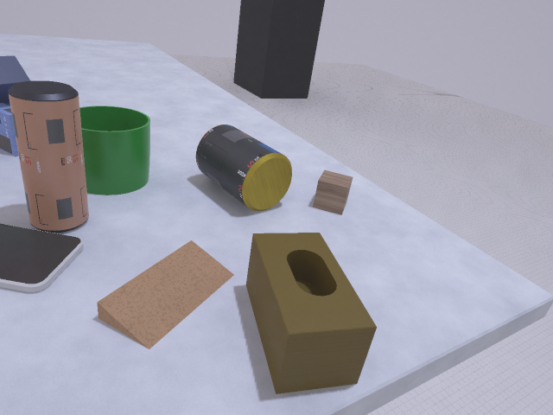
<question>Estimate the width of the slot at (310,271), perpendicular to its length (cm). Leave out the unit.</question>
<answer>3.0</answer>
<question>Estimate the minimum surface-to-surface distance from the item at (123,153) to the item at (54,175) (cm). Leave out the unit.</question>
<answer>3.4</answer>
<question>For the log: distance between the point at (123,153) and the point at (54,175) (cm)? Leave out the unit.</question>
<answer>10.0</answer>
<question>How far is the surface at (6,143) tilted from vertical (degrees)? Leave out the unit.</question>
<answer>0</answer>
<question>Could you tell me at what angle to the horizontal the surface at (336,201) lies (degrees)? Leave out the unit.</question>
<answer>90</answer>
